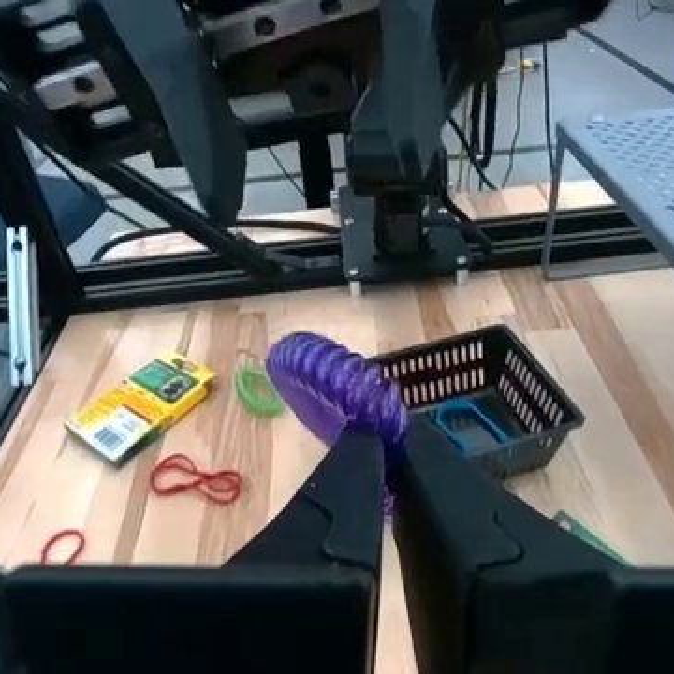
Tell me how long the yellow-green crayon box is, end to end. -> Maybe 11.1cm.
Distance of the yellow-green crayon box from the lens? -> 50.2cm or so.
